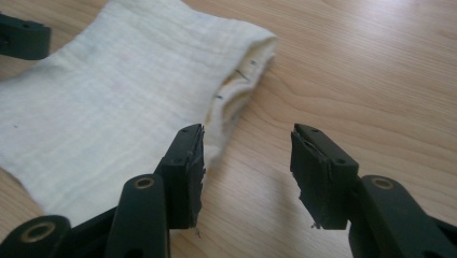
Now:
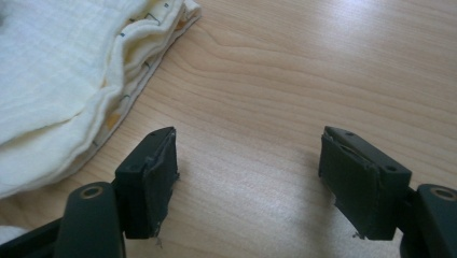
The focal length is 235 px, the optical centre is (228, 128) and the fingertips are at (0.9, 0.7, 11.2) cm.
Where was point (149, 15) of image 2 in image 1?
[237, 73]
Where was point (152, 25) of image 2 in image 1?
[243, 84]
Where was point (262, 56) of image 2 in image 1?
[338, 108]
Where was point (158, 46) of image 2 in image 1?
[244, 101]
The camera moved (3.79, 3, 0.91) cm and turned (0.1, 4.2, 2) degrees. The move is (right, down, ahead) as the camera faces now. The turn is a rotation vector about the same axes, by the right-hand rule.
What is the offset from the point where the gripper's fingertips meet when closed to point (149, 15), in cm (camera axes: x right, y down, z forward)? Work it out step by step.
In image 1: (237, 73)
Lens distortion: small
Corrected for the turn = (237, 73) rotated by (-0.1, -4.2, -2) degrees = (218, 73)
Disparity in x = 218 − 149 = 69 px
Pixels from centre = 218 − 228 = -10 px
Depth = (focal length × move right − pixels from centre × move ahead) / disparity = (235 × 3.79 − (-10) × 0.91) / 69 = (890.65 − (-9.1)) / 69 = 899.75 / 69 = 13.0 cm
Right of the camera = (x − centre x) × depth / focal length = (149 − 228) × 13.0 / 235 = -4.4 cm
Down from the camera = (y − centre y) × depth / focal length = (15 − 128) × 13.0 / 235 = -6.3 cm
Offset = (right, down, depth) − fingertips = (-4.4, -6.3, 13.0) − (0.9, 0.7, 11.2) = (-5.3, -7.0, 1.8) cm
Between the fingers? no
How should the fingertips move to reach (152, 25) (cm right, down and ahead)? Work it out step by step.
In image 1: (243, 84)
Lens distortion: small
Corrected for the turn = (243, 84) rotated by (-0.1, -4.2, -2) degrees = (224, 84)
Disparity in x = 224 − 152 = 72 px
Pixels from centre = 224 − 228 = -4 px
Depth = (focal length × move right − pixels from centre × move ahead) / disparity = (235 × 3.79 − (-4) × 0.91) / 72 = (890.65 − (-3.64)) / 72 = 894.29 / 72 = 12.4 cm
Right of the camera = (x − centre x) × depth / focal length = (152 − 228) × 12.4 / 235 = -4.0 cm
Down from the camera = (y − centre y) × depth / focal length = (25 − 128) × 12.4 / 235 = -5.4 cm
Offset = (right, down, depth) − fingertips = (-4.0, -5.4, 12.4) − (0.9, 0.7, 11.2) = (-4.9, -6.1, 1.2) cm
Between the fingers? no
